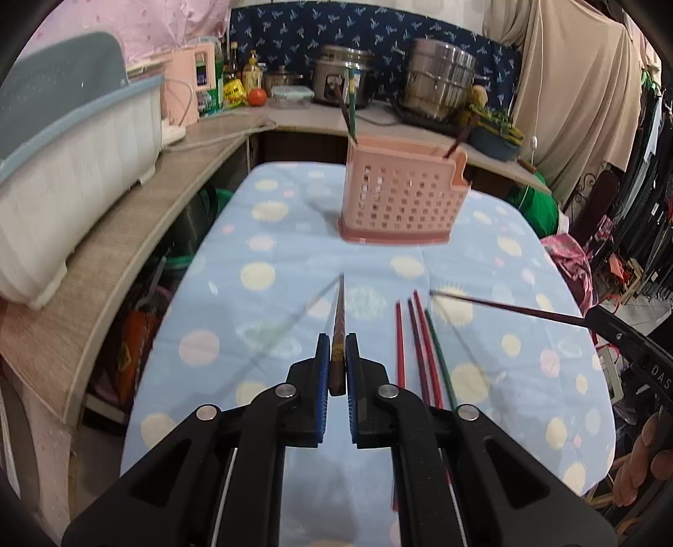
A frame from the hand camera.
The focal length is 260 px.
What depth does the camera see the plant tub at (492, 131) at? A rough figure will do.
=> From the lens, the plant tub at (492, 131) is about 69cm away.
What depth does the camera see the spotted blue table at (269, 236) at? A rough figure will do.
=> From the lens, the spotted blue table at (269, 236) is about 37cm away.
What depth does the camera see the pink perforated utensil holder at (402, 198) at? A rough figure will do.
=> From the lens, the pink perforated utensil holder at (402, 198) is about 33cm away.
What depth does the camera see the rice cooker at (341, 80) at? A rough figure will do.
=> From the lens, the rice cooker at (341, 80) is about 77cm away.
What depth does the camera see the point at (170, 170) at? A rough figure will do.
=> From the lens, the point at (170, 170) is about 37cm away.
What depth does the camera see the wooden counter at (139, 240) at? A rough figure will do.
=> From the lens, the wooden counter at (139, 240) is about 25cm away.
